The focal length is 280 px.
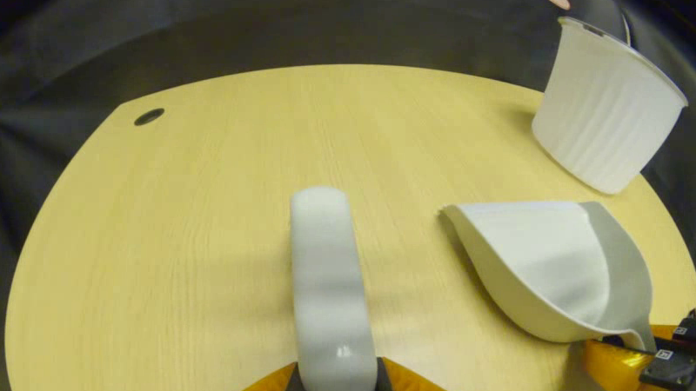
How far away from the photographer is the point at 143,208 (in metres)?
0.256

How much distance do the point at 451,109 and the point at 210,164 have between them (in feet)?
1.253

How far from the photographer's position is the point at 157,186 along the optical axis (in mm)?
279

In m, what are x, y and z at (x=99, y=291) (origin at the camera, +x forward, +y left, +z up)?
(0.181, 0.252, -0.095)

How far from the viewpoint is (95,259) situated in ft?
0.669

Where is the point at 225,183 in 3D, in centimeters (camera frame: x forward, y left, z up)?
(28.2, 13.1, 1.8)

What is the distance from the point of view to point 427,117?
40.0 centimetres

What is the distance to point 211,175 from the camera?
0.290 m

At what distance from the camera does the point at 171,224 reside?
244 millimetres

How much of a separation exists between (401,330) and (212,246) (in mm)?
184

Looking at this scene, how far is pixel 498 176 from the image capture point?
31.7 cm

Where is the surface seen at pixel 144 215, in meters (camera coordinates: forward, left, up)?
(0.249, 0.224, -0.014)

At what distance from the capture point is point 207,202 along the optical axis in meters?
0.265

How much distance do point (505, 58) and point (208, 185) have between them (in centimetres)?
68.5

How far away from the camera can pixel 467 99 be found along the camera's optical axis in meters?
0.468
